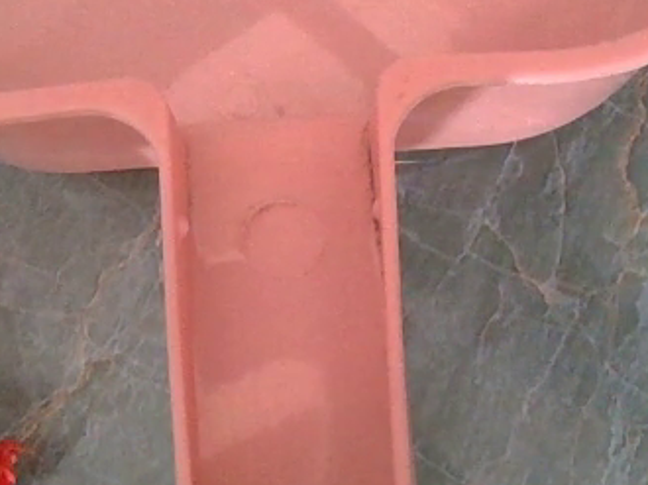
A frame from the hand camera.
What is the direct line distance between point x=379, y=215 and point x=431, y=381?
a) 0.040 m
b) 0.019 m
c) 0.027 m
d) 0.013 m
a)
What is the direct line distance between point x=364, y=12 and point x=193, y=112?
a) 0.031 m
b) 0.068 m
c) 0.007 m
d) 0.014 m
a)
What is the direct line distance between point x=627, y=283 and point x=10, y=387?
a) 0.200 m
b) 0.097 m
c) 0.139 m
b)
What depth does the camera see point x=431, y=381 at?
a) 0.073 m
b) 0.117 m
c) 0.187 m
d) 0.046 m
b)
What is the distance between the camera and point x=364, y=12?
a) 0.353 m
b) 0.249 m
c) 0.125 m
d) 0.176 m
c)
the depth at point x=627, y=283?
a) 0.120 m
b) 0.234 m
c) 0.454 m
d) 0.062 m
a)
